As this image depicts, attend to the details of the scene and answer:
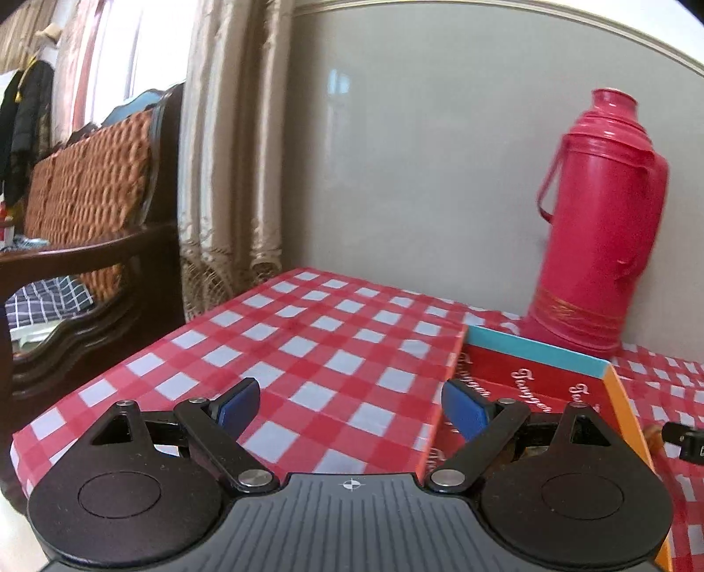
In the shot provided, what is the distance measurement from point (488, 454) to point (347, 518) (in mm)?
38

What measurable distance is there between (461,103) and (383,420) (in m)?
0.481

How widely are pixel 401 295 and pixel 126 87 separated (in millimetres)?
1367

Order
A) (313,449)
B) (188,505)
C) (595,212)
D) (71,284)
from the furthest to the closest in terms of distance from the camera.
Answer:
(71,284)
(595,212)
(313,449)
(188,505)

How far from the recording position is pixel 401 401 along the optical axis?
0.286 meters

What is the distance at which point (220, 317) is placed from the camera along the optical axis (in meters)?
0.397

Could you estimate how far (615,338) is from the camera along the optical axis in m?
0.328

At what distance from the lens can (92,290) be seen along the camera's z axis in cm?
67.3

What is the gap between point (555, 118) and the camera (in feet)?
1.245

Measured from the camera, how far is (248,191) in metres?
0.565

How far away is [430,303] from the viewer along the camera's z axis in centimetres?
49.7

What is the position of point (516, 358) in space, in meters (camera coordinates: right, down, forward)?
(0.165, 0.055, 0.298)

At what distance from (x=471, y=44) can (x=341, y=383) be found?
0.550m

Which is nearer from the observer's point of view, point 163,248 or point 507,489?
point 507,489

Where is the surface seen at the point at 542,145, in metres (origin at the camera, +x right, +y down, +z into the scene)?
(0.297, -0.247, 0.406)

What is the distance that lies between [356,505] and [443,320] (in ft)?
1.347

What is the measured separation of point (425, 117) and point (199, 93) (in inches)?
15.80

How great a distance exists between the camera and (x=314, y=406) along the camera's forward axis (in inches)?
10.65

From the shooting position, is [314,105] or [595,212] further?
[314,105]

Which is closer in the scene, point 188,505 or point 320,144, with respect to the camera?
point 188,505

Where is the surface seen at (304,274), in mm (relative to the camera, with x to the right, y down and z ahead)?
(-83, -51, 567)

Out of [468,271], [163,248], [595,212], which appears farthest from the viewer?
[163,248]

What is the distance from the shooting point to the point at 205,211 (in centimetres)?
51.9
